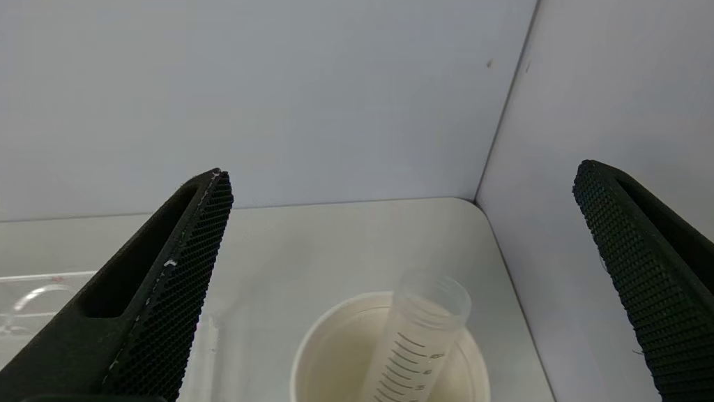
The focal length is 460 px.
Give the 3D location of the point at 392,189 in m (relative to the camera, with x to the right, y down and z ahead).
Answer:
(0.027, -0.009, 0.352)

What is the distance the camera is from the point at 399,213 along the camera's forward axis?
356 mm

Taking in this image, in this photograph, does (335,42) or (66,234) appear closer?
(335,42)

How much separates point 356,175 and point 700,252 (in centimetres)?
26.1

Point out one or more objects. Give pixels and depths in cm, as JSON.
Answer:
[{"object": "empty graduated tube", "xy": [417, 353], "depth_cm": 19.3}]

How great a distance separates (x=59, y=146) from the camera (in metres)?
0.292

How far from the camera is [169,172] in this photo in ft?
1.042

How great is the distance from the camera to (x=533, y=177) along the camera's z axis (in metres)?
0.278

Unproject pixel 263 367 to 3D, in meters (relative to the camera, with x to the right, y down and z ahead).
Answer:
(-0.056, 0.099, 0.273)

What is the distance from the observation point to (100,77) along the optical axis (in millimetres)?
259

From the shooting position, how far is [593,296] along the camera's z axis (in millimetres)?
222

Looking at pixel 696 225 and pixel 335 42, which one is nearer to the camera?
pixel 696 225

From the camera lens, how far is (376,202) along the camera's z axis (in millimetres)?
363

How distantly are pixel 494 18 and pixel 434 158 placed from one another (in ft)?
0.356

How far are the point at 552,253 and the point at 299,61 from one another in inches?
7.27

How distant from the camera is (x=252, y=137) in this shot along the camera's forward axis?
0.991 ft

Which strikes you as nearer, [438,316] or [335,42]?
[438,316]

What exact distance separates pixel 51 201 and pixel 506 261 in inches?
12.99
